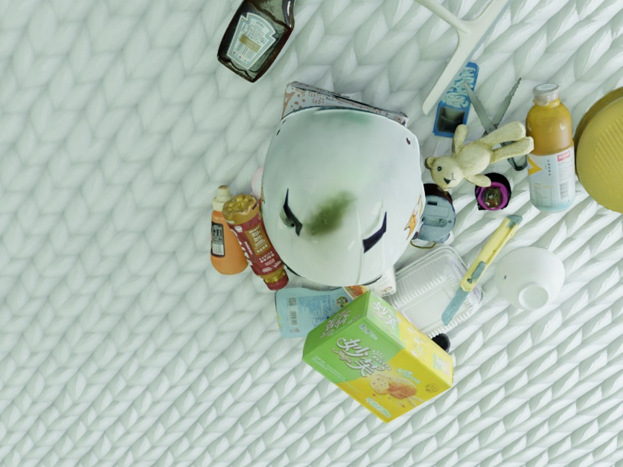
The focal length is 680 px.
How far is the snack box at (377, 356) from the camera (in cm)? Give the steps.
Opposite edges: (329, 317), (430, 399)
True span: about 21.8 cm
Span in the image = sqrt((430 - 329)^2 + (399 - 317)^2) = 130 px
Distance from the camera = focal length * true span / span in the image = 680 * 21.8 / 130 = 114.0 cm
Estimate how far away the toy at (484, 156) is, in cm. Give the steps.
Opposite edges: (438, 187), (519, 121)
True span: about 15.1 cm
Span in the image = sqrt((519 - 438)^2 + (187 - 121)^2) = 104 px
Distance from the camera = focal length * true span / span in the image = 680 * 15.1 / 104 = 98.7 cm
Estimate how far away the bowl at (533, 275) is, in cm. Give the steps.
Opposite edges: (493, 278), (565, 277)
True span: about 11.9 cm
Span in the image = sqrt((565 - 493)^2 + (278 - 277)^2) = 72 px
Distance from the camera = focal length * true span / span in the image = 680 * 11.9 / 72 = 112.4 cm
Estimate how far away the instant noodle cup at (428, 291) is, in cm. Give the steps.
Opposite edges: (396, 310), (464, 263)
True span: about 14.0 cm
Span in the image = sqrt((464 - 396)^2 + (310 - 263)^2) = 83 px
Distance from the camera = focal length * true span / span in the image = 680 * 14.0 / 83 = 114.7 cm
